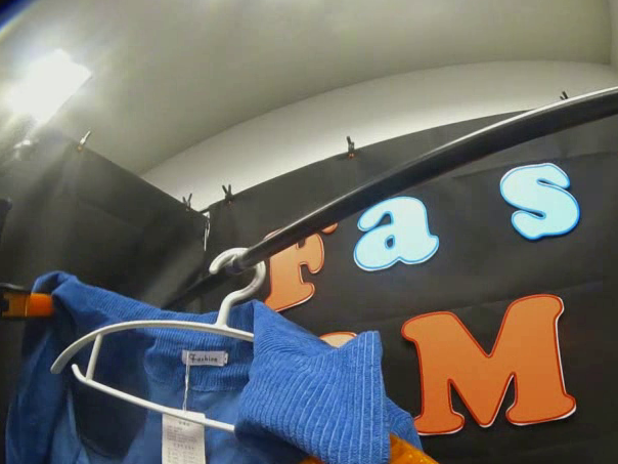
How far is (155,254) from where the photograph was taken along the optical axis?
1184 mm

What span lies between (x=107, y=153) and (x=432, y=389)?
2.839 m

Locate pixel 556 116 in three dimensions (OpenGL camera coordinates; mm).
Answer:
(136, 87, -140)

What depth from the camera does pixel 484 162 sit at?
0.831m

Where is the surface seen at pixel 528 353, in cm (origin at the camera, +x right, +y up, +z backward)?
(43.4, -26.0, -49.6)

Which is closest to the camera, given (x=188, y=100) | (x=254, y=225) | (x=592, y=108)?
(x=592, y=108)

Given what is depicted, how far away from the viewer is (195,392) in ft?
0.797

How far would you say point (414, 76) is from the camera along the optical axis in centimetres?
175.3

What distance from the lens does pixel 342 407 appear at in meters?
0.112

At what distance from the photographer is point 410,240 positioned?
0.819m

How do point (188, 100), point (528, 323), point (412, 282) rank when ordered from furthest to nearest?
point (188, 100)
point (412, 282)
point (528, 323)

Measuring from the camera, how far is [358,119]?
170.8 cm

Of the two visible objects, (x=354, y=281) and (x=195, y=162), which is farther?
(x=195, y=162)

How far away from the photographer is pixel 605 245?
0.511 metres

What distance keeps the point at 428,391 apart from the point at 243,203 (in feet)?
3.664

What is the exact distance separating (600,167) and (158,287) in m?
1.503

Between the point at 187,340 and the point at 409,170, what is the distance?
249 mm

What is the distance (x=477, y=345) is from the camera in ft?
1.869

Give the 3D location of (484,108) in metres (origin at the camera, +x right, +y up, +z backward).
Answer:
(0.782, 0.715, -1.295)

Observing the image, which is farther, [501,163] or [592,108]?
[501,163]

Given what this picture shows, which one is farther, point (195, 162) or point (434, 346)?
point (195, 162)

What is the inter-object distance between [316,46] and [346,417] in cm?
211.1

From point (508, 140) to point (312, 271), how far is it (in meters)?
0.813
